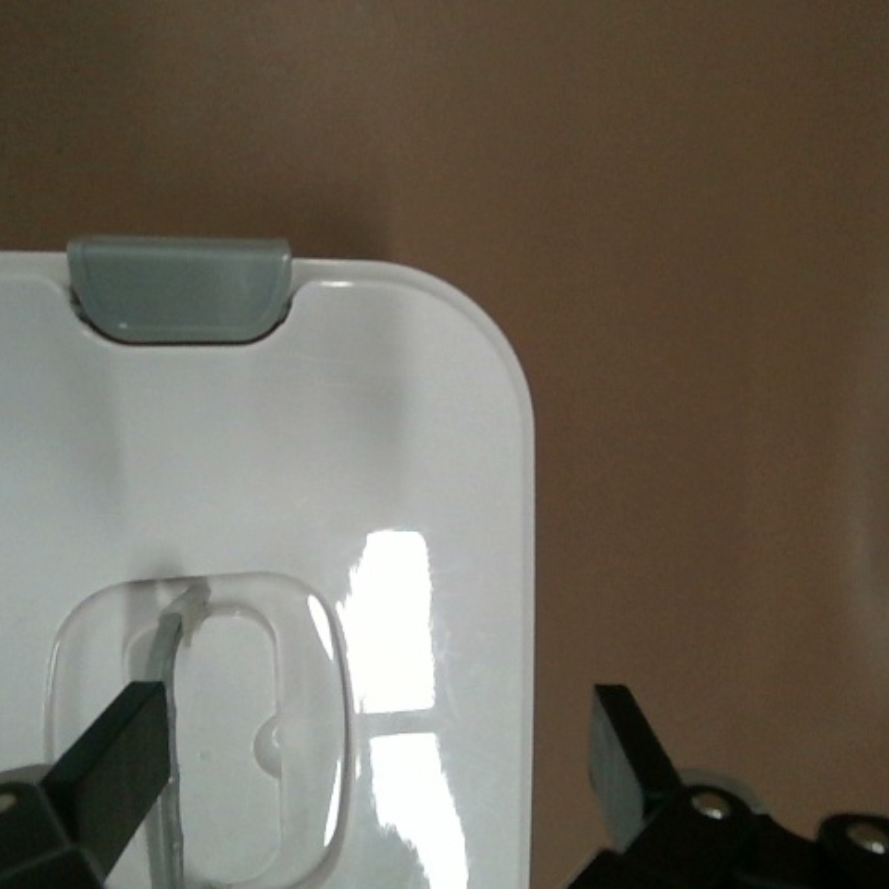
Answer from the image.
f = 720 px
If the gripper moves 1 inch in the direction it points, is it still short of the lid, or not?
(A) No (B) Yes
B

What's the planar correction from the current tool axis to the grey clip at column 149, row 291?
(A) right: 3 inches; down: 4 inches (B) left: 3 inches; up: 4 inches (C) right: 3 inches; up: 4 inches (D) left: 3 inches; down: 4 inches
B

Please estimate how far the grey clip at column 149, row 291 lies ahead of the gripper tips along its pointing axis.
(A) 2 inches (B) 4 inches
A

Operator question: is the lid on the right of the gripper?
(A) No (B) Yes
A

